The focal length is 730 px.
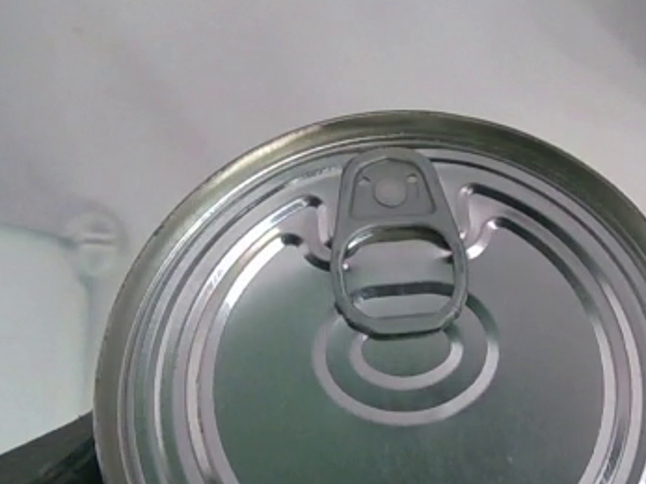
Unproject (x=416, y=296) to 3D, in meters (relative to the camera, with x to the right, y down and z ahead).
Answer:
(0.013, 0.008, 0.099)

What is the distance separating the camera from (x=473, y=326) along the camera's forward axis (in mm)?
96

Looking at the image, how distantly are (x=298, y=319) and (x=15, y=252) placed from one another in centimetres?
30.2

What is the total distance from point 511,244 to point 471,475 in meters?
0.03

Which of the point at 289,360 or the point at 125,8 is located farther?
the point at 125,8

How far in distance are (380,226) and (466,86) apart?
288 millimetres

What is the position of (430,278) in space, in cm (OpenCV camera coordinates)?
(1.5, 0.5, 9.8)

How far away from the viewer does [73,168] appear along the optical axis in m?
0.44

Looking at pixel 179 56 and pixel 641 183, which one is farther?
pixel 179 56

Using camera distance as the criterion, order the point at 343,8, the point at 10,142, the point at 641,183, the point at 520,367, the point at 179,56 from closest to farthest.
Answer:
the point at 520,367, the point at 641,183, the point at 343,8, the point at 179,56, the point at 10,142

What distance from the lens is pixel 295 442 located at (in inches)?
3.59

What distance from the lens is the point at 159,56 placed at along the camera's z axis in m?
0.43

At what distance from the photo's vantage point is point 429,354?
0.312 feet

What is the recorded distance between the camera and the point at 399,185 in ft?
0.34

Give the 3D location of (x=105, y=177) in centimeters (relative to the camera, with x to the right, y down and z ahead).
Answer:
(-12.2, -3.6, 43.3)

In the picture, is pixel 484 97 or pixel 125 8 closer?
pixel 484 97

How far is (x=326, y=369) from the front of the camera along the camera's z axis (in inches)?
3.75

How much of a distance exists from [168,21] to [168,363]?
0.37 meters

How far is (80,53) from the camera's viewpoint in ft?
1.49

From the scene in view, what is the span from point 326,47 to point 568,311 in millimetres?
327

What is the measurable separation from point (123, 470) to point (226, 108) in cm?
33.7

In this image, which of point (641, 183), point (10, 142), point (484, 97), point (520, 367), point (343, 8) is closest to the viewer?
point (520, 367)

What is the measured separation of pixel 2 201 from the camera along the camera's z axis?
0.46 metres
